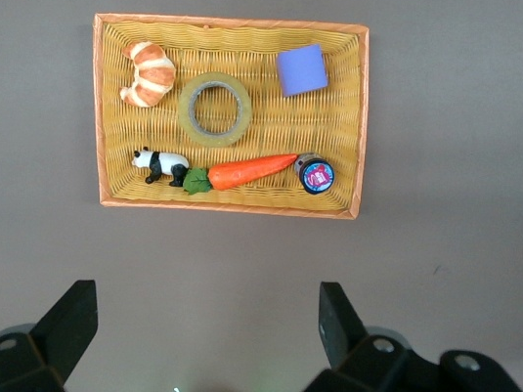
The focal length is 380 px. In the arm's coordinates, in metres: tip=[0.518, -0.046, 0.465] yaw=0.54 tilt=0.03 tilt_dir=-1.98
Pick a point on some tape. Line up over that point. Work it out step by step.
Tape: at (210, 79)
Where the gripper would land: (233, 171)
Error right in the picture: about -0.032 m
Error up in the picture: about 0.141 m
Picture right, in the arm's axes = (cos(yaw), sin(yaw)) = (cos(0.54), sin(0.54)) = (0.858, 0.514)
Picture up, in the arm's axes = (-sin(yaw), cos(yaw)) = (-0.514, 0.858)
Move = error right * picture right + error up * picture up = -0.032 * (0.858, 0.514) + 0.141 * (-0.514, 0.858) = (-0.100, 0.105) m
New position = tip + move = (0.518, -0.046) + (-0.100, 0.105) = (0.418, 0.059) m
Length of the move = sqrt((-0.100)^2 + 0.105^2) = 0.145 m
Lined up before the move (within 0.02 m)? 0.145 >= 0.02, so no
